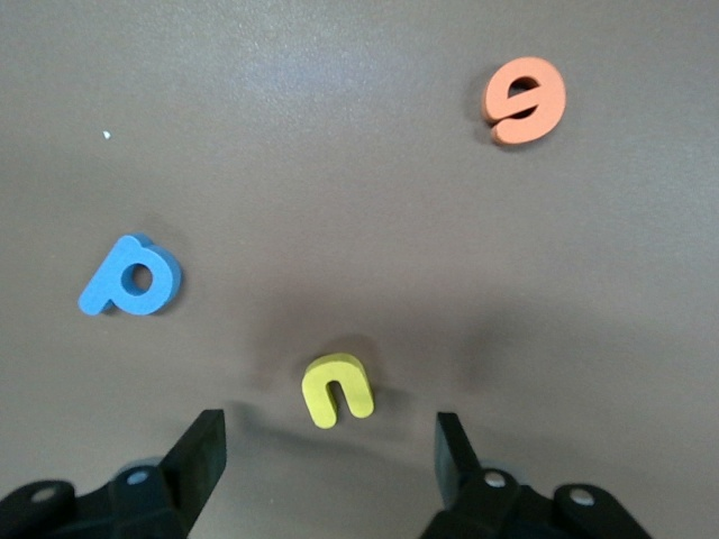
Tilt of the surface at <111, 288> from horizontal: 3 degrees
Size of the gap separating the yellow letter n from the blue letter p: 5.2 centimeters
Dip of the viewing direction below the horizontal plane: 80 degrees
